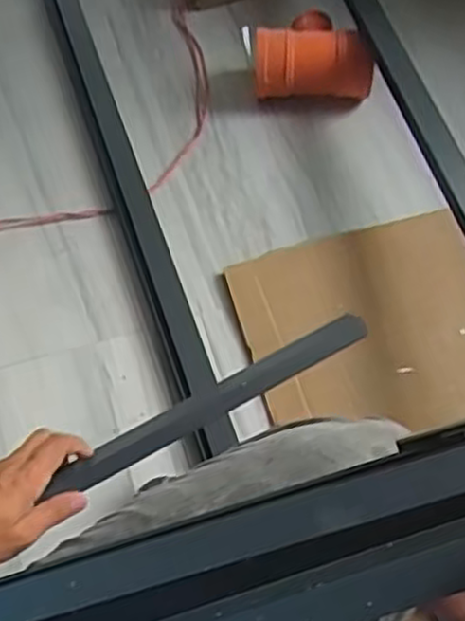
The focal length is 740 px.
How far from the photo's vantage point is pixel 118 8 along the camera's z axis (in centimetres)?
113.1

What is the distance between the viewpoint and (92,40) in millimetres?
1060

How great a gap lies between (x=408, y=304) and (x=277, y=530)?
2.090 ft

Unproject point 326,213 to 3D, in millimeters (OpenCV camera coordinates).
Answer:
(122, -124, 975)

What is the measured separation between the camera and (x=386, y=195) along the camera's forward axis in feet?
3.204

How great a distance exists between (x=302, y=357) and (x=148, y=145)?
0.476 meters

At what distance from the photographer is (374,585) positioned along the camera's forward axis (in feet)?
0.859

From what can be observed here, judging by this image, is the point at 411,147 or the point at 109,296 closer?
the point at 109,296

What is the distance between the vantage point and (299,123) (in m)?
1.035

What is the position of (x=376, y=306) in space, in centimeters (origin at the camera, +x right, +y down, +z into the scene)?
(17.5, -0.3, 90.5)

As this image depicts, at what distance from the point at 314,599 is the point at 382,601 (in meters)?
0.024

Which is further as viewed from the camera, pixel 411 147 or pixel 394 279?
pixel 411 147

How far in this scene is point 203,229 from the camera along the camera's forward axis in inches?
37.53

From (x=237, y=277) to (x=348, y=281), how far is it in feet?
0.450

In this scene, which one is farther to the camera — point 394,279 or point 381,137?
point 381,137

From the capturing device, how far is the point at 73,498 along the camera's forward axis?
23.77 inches

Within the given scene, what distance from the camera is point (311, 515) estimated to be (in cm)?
30.5

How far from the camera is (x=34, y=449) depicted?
0.592 meters

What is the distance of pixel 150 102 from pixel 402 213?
1.243 feet

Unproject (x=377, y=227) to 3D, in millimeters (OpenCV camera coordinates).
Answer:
(181, -103, 937)

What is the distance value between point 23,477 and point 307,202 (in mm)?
557
